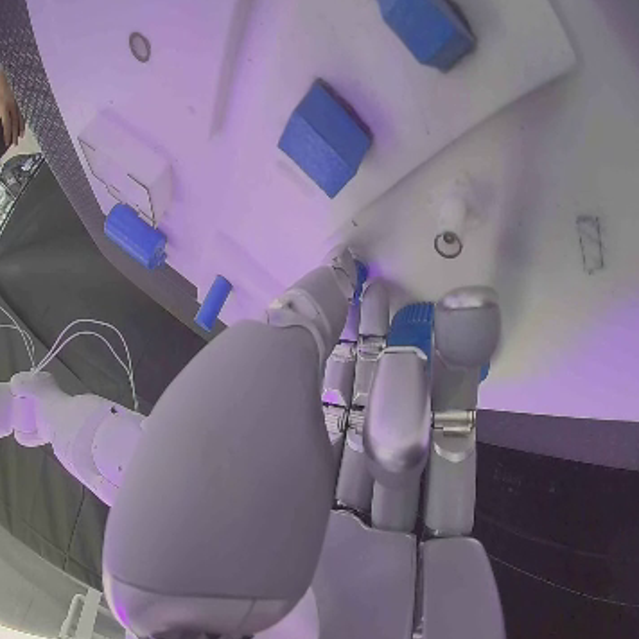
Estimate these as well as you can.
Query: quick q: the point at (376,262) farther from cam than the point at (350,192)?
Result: Yep.
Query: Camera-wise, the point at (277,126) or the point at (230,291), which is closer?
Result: The point at (277,126).
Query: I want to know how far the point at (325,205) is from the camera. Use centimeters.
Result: Roughly 10.3 centimetres.
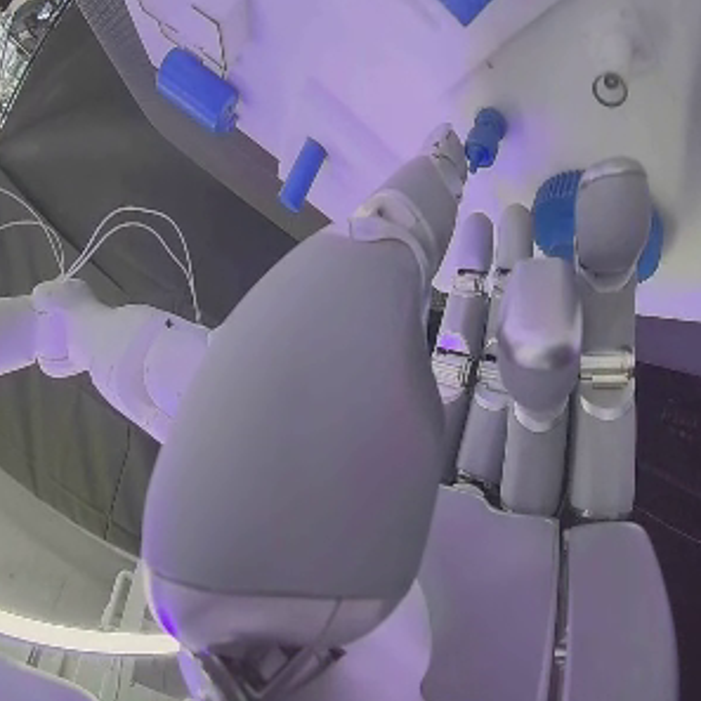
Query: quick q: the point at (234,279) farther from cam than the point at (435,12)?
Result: Yep.
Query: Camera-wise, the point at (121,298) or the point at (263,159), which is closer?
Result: The point at (263,159).
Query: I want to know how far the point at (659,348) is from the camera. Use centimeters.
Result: Roughly 16.6 centimetres.
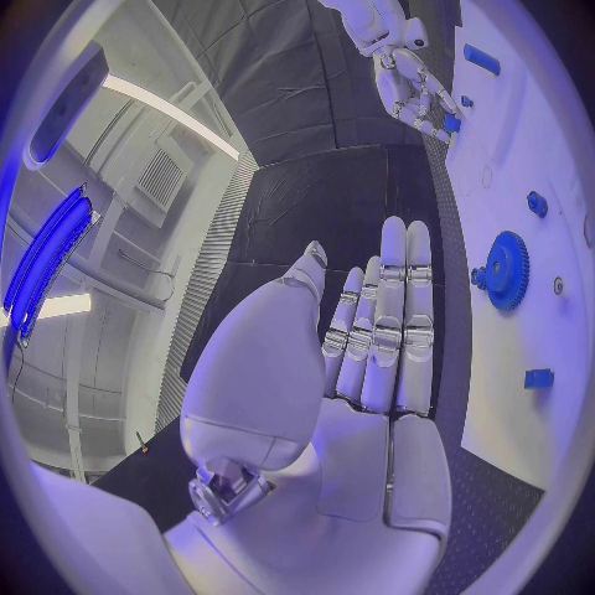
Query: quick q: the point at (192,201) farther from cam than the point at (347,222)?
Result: Yep.
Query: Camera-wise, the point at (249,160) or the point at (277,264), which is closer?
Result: The point at (277,264).
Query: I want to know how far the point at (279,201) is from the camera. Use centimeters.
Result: Roughly 106.0 centimetres.
